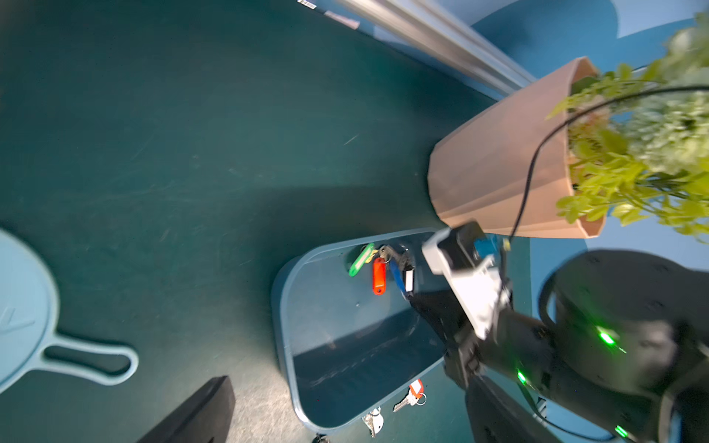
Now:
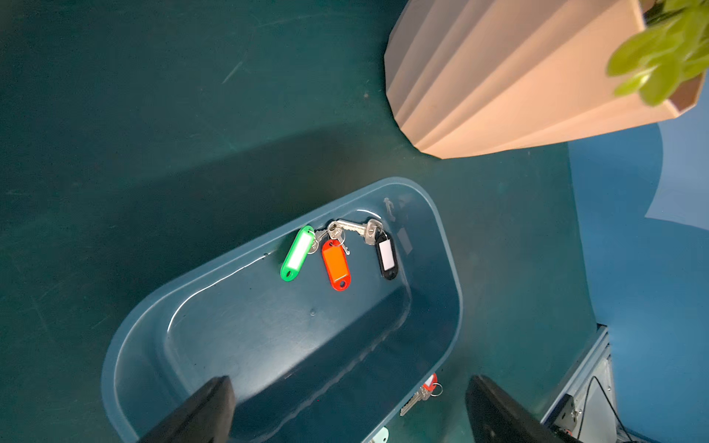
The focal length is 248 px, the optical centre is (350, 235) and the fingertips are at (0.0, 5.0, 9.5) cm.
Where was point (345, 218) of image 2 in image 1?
[391, 246]
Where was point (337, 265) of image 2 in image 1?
[379, 276]
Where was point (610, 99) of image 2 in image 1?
[556, 219]
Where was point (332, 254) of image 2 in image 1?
[378, 267]
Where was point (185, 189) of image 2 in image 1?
[309, 197]
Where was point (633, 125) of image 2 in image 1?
[566, 237]
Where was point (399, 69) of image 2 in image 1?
[441, 166]
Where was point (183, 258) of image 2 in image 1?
[297, 239]
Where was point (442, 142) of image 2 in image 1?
[458, 216]
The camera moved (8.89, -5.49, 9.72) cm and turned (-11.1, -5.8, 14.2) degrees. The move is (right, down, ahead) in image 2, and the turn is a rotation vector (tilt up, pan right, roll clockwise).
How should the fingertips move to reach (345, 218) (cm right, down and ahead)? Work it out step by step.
In image 1: (391, 246)
Lens distortion: small
With the camera's turn undone = (391, 246) rotated by (11.1, 5.8, -14.2) degrees = (413, 184)
Parallax in x = 413 − 345 = 68 px
Pixels from centre = 413 − 350 = 63 px
Depth = (focal length × move right − pixels from centre × move ahead) / parallax = (248 × 8.89 − 63 × 9.72) / 68 = (2204.72 − 612.36) / 68 = 1592.36 / 68 = 23.4 cm
Right of the camera = (x − centre x) × depth / focal length = (345 − 350) × 23.4 / 248 = -0.5 cm
Down from the camera = (y − centre y) × depth / focal length = (218 − 235) × 23.4 / 248 = -1.6 cm
From the fingertips = (right, down, depth) − fingertips = (-0.5, -1.6, 23.4) − (0.0, 5.0, 9.5) = (-0.5, -6.6, 13.9) cm
Between the fingers? no
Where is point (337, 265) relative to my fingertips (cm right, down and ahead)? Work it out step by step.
In image 1: (379, 276)
Lens distortion: small
With the camera's turn undone = (379, 276) rotated by (11.1, 5.8, -14.2) degrees = (408, 217)
Parallax in x = 408 − 337 = 71 px
Pixels from centre = 408 − 350 = 58 px
Depth = (focal length × move right − pixels from centre × move ahead) / parallax = (248 × 8.89 − 58 × 9.72) / 71 = (2204.72 − 563.76) / 71 = 1640.96 / 71 = 23.1 cm
Right of the camera = (x − centre x) × depth / focal length = (337 − 350) × 23.1 / 248 = -1.2 cm
Down from the camera = (y − centre y) × depth / focal length = (265 − 235) × 23.1 / 248 = 2.8 cm
From the fingertips = (right, down, depth) − fingertips = (-1.2, 2.8, 23.1) − (0.0, 5.0, 9.5) = (-1.2, -2.2, 13.6) cm
Between the fingers? no
